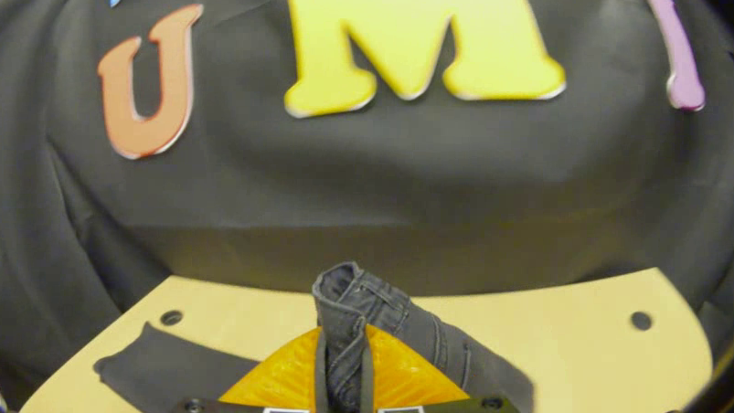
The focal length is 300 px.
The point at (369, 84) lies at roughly 407 mm from the camera.
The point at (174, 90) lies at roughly 433 mm from the camera.
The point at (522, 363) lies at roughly 338 mm from the camera.
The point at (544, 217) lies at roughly 436 mm from the camera.
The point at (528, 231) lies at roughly 452 mm from the camera.
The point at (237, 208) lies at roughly 506 mm from the camera.
